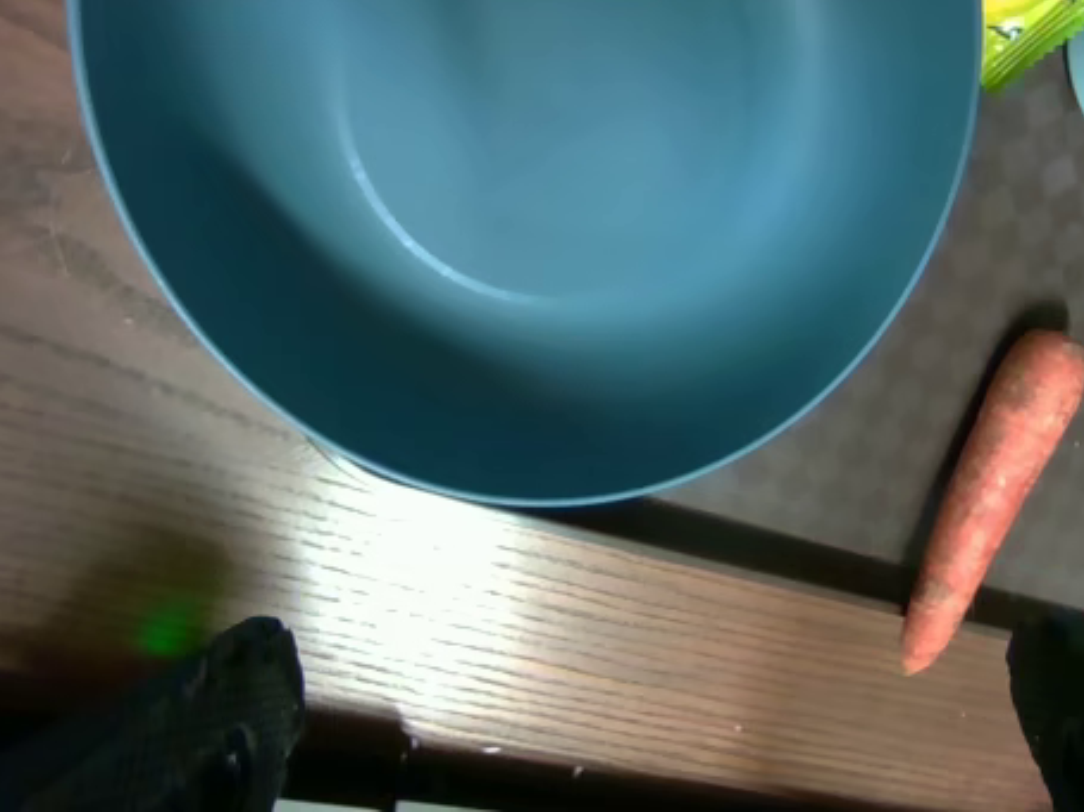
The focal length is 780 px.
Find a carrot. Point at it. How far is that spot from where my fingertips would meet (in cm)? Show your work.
Where the fingertips would meet: at (641, 658), depth ≈ 9.5 cm
Carrot: at (1032, 398), depth ≈ 26.1 cm
Forward = object depth - fingertip depth = 26.1 - 9.5 = 16.6 cm
Right of the fingertips ≈ 13.1 cm
Down from the fingertips ≈ -2.9 cm
Straight-line distance = √(forward² + right² + down²) = √(16.6² + 13.1² + (-2.9)²) = 21.3 cm
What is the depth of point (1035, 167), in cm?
25.9
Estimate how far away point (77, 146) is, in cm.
20.3
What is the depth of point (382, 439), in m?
0.190
